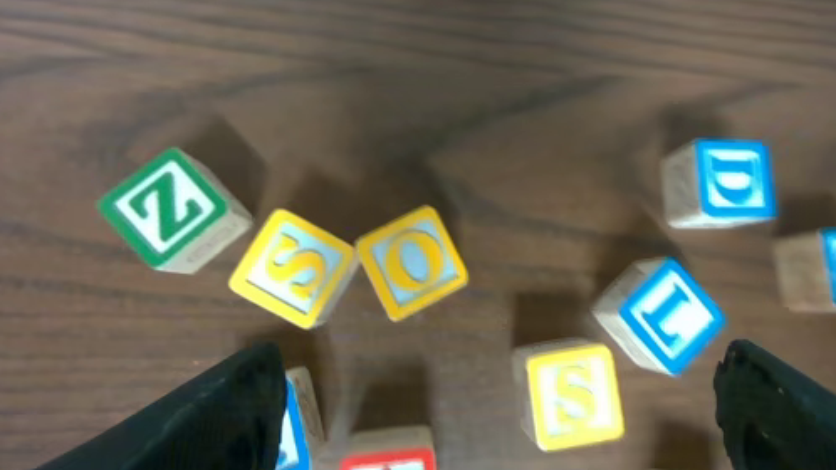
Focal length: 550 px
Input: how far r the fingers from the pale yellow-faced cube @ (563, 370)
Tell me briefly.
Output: 9.6 centimetres away.
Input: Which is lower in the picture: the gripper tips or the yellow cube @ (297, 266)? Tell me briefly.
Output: The gripper tips are lower in the picture.
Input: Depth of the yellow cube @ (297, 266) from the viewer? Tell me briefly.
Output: Looks like 17.7 centimetres.
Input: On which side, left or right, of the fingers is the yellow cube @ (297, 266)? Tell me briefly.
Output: Hmm, left.
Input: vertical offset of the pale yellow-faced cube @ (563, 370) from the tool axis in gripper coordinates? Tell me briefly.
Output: It's 6.6 centimetres down in the gripper's frame.
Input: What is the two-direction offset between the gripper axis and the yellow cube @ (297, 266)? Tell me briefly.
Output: Move 6.4 centimetres left and 3.1 centimetres down.
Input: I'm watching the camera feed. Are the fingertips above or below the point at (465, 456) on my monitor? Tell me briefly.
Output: The fingertips appear above the point at (465, 456) in the frame.
